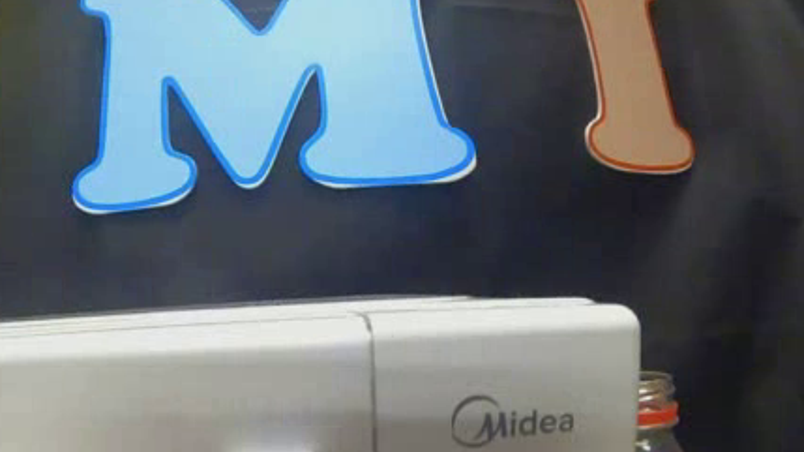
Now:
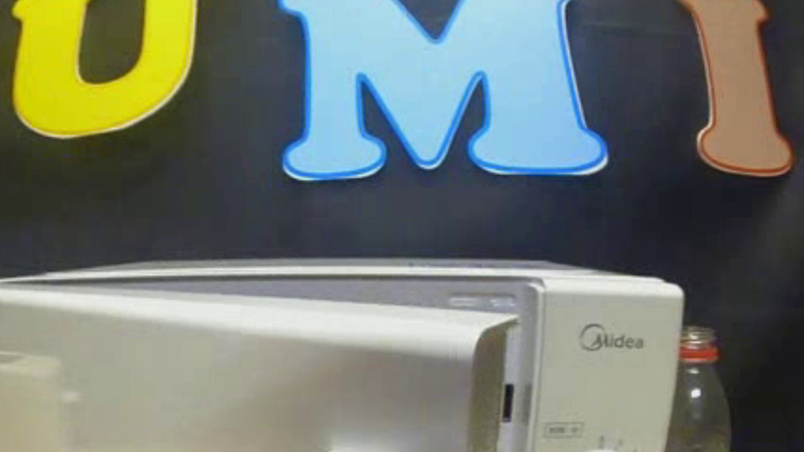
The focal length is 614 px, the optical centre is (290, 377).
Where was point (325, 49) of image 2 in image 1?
[127, 52]
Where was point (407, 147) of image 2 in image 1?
[223, 162]
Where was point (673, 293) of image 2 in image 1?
[641, 321]
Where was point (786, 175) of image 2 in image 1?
[689, 171]
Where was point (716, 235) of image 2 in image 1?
[620, 243]
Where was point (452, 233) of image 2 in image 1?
[282, 267]
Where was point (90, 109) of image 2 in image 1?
out of view
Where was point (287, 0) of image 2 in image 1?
[90, 0]
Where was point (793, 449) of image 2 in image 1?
out of view
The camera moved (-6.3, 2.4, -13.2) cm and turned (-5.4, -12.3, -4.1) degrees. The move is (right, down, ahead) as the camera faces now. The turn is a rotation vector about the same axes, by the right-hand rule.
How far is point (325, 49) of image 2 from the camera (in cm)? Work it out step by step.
In image 1: (127, 52)
Lens distortion: too large to triangulate
Depth ≈ 58.9 cm
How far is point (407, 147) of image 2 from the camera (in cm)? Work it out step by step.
In image 1: (223, 162)
Lens distortion: too large to triangulate
Depth ≈ 59.2 cm
